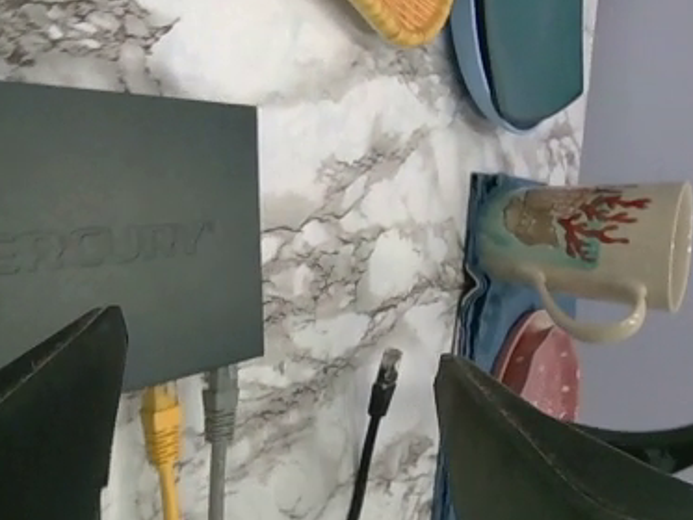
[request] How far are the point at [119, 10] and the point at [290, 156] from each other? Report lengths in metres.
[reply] 0.119 metres
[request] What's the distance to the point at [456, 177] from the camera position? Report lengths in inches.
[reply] 20.8 inches
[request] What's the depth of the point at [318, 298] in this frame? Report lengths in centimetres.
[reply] 39.3 centimetres
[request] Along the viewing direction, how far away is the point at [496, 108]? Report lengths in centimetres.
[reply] 50.2 centimetres
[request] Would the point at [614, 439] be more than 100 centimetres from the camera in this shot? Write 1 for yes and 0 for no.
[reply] 0
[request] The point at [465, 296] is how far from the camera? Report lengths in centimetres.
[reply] 54.9 centimetres
